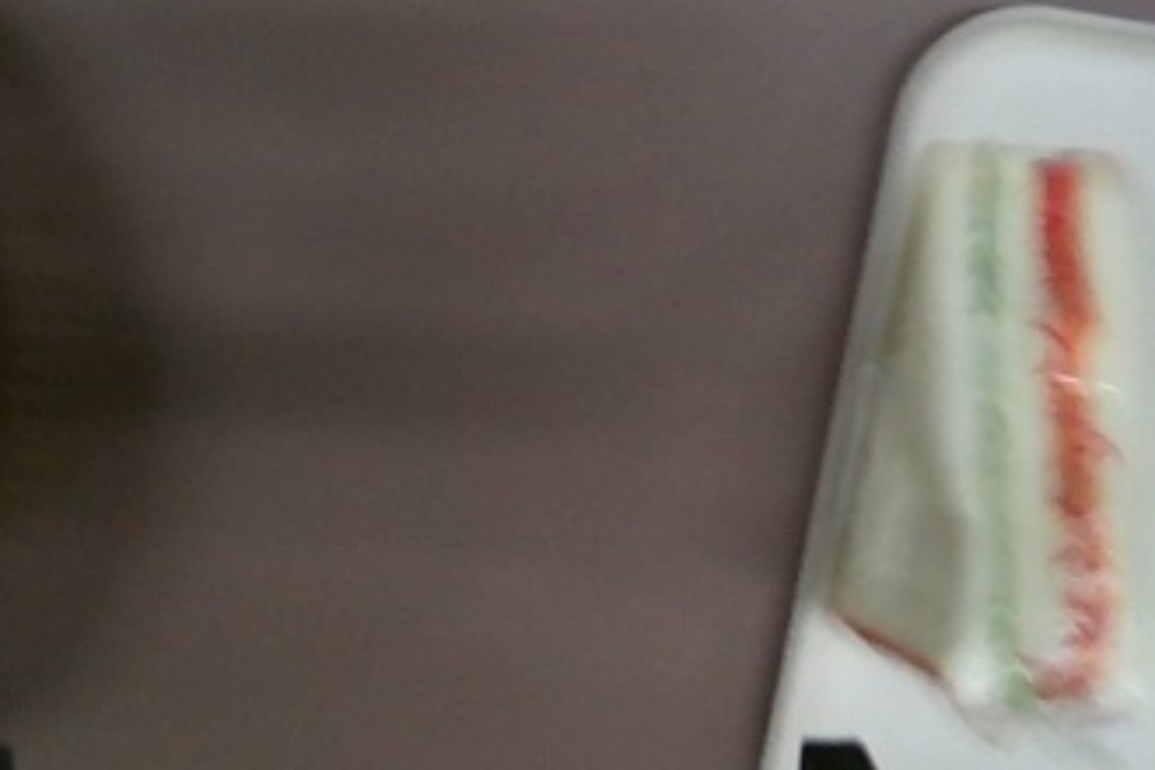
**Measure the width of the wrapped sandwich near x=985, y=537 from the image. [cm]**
6.6 centimeters.

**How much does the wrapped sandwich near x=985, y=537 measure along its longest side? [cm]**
14.6 centimeters.

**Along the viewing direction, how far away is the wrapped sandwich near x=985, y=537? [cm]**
33.3 centimeters.

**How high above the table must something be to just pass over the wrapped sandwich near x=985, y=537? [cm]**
6.7 centimeters.

